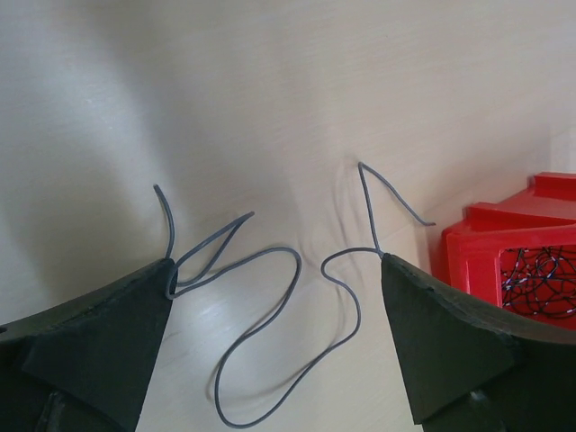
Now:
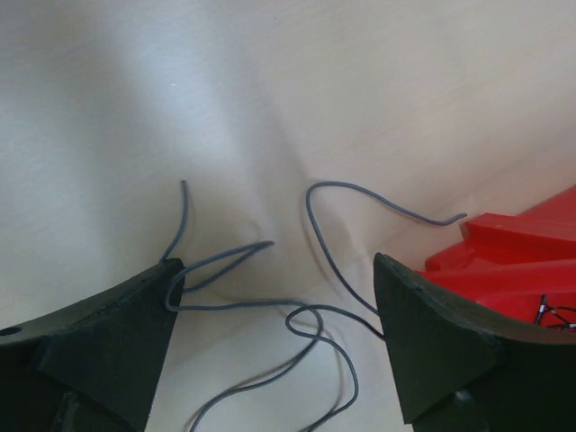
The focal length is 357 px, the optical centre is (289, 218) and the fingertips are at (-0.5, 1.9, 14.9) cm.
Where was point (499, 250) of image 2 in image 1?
[496, 225]
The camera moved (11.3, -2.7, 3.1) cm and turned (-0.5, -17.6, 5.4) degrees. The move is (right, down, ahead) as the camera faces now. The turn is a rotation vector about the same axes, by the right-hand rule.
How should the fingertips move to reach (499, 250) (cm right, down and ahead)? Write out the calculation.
Match in image 1: (496, 225)
Lens distortion: small
With the camera's turn undone = (496, 225) rotated by (0.5, 17.6, -5.4) degrees = (681, 192)
Parallax in x = 681 - 499 = 182 px
Pixels from centre = 681 - 289 = 392 px
Depth = (focal length × move right - pixels from centre × move ahead) / parallax = (357 × 11.3 - 392 × 3.1) / 182 = (4034.1 - 1215.2) / 182 = 2818.9 / 182 = 15.5 cm
Right of the camera = (x - centre x) × depth / focal length = (499 - 289) × 15.5 / 357 = 9.1 cm
Down from the camera = (y - centre y) × depth / focal length = (250 - 218) × 15.5 / 357 = 1.4 cm
From the fingertips = (right, down, depth) - fingertips = (9.1, 1.4, 15.5) - (-0.5, 1.9, 14.9) = (9.6, -0.5, 0.6) cm
Between the fingers? no
